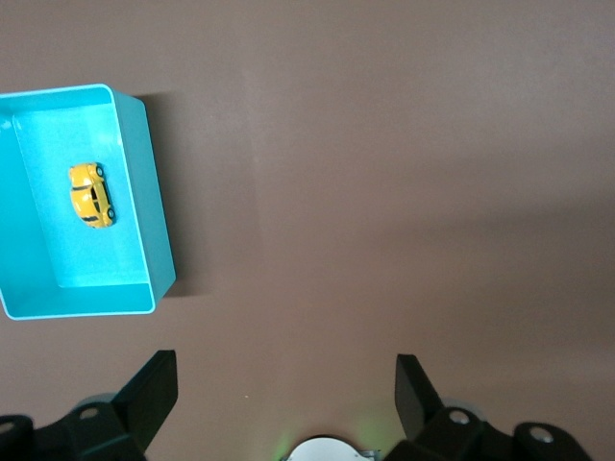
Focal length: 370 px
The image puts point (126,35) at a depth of 55 centimetres.
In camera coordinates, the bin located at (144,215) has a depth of 54 centimetres.
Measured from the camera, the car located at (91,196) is 58 centimetres away.
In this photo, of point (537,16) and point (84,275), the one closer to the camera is point (537,16).
